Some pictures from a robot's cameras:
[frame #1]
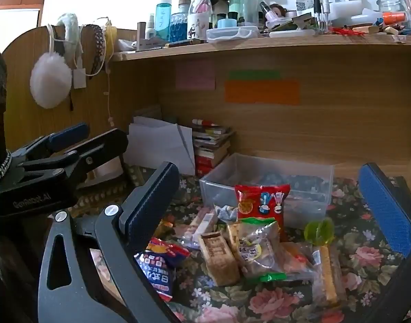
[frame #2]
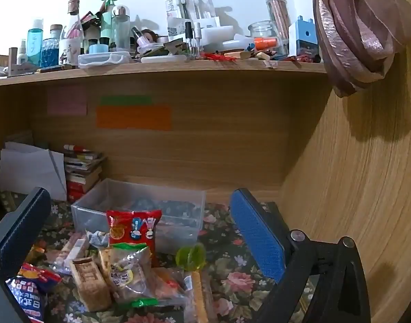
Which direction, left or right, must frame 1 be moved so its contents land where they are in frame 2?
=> Left
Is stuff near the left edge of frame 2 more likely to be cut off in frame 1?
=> No
